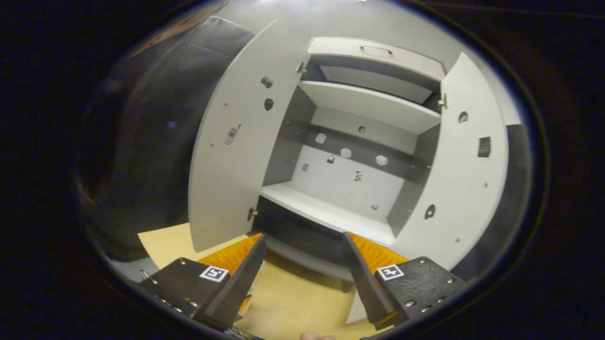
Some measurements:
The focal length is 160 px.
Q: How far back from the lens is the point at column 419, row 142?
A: I'd estimate 0.436 m.
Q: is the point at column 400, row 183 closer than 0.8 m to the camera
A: Yes
